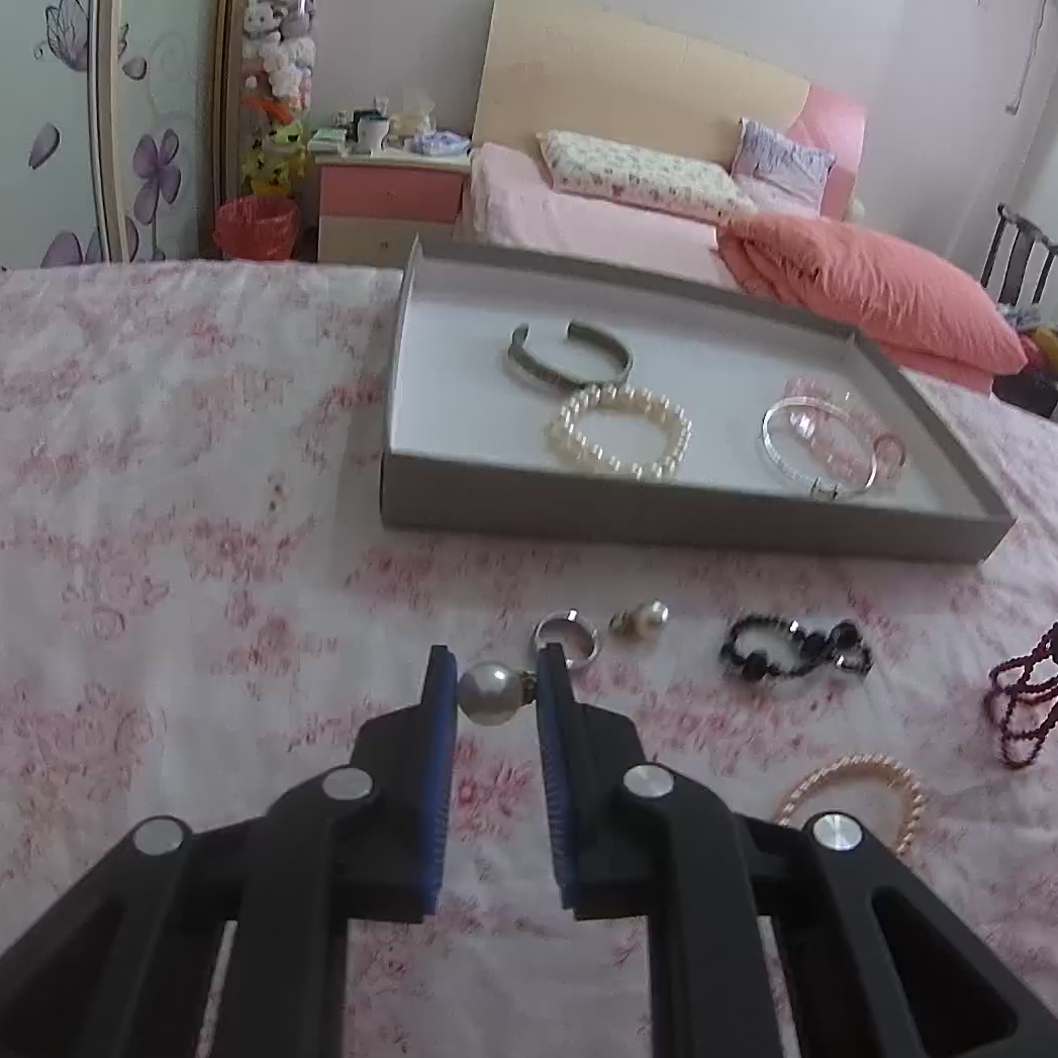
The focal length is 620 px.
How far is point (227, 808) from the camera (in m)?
0.14
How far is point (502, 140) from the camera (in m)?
1.83
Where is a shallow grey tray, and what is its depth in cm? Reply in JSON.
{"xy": [490, 431], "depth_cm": 27.2}
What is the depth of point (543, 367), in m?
0.30
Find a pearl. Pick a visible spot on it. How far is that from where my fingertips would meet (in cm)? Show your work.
Where the fingertips would meet: pixel (494, 676), depth ≈ 13.1 cm
Pearl: pixel (490, 691), depth ≈ 12.4 cm
Ahead = object depth - fingertip depth = 12.4 - 13.1 = -0.7 cm
Right of the fingertips ≈ -0.1 cm
Down from the fingertips ≈ 0.2 cm
Straight-line distance = √(ahead² + right² + down²) = √((-0.7)² + (-0.1)² + 0.2²) = 0.7 cm
